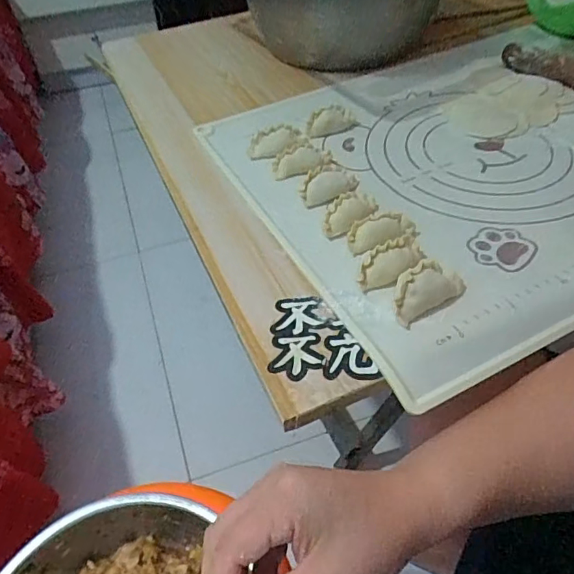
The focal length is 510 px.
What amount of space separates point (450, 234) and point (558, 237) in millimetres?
82

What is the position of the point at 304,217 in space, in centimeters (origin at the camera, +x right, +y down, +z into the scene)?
(1.6, -6.0, 44.2)

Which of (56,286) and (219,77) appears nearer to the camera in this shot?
(219,77)

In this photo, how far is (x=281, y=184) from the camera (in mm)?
476

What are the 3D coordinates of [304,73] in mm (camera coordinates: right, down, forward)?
(21, -266, 631)

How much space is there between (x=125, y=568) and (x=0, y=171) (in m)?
0.940

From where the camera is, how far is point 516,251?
40.0 centimetres

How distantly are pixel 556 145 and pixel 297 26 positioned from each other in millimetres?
319

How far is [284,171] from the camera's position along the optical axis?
1.603 ft

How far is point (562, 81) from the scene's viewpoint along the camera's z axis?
0.566m

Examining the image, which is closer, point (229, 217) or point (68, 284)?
point (229, 217)

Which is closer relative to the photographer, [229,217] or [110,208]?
[229,217]

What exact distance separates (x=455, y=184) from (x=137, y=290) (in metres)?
0.853

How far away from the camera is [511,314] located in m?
0.358

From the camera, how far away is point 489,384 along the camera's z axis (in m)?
0.339

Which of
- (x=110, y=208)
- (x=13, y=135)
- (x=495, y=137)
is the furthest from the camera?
(x=110, y=208)

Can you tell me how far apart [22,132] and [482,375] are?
1272mm

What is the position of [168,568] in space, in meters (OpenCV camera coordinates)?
(-0.101, 0.241, 0.433)

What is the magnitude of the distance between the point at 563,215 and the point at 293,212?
0.747ft

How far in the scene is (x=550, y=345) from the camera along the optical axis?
34.9 cm

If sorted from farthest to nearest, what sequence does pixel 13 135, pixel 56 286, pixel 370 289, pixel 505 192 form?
pixel 13 135 > pixel 56 286 > pixel 505 192 > pixel 370 289

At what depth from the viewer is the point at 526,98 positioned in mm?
553

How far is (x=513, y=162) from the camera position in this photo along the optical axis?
1.579 ft
